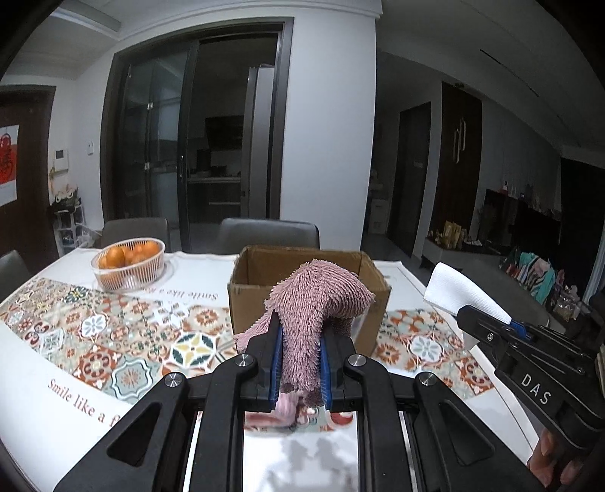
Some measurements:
Q: How far from the camera would you say the point at column 407, row 121 is, in metres?
A: About 2.77 meters.
Q: What's the camera depth reading for the point at column 445, row 185, in metres?
A: About 2.20 meters.
Q: The point at column 424, row 274 — depth, in metres?
A: About 2.37 meters.
Q: Quick one: the point at column 127, row 162 or the point at column 439, row 164, which is farther out from the camera?
A: The point at column 439, row 164.
